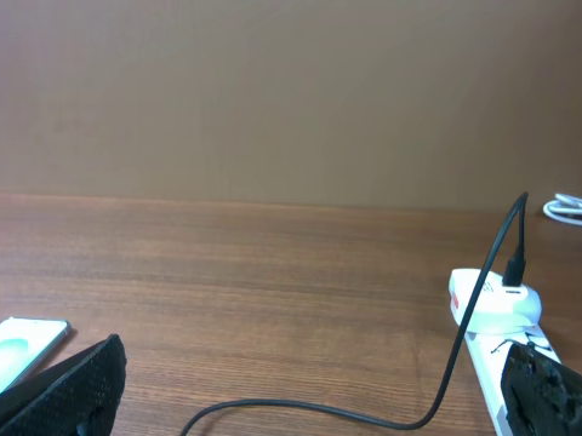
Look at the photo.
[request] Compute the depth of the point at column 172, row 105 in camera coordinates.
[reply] Roughly 60.2cm.
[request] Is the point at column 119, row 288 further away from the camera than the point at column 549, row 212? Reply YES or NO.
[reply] NO.
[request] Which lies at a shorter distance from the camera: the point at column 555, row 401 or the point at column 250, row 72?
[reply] The point at column 555, row 401.
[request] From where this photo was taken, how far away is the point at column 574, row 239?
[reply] Roughly 51.6cm.
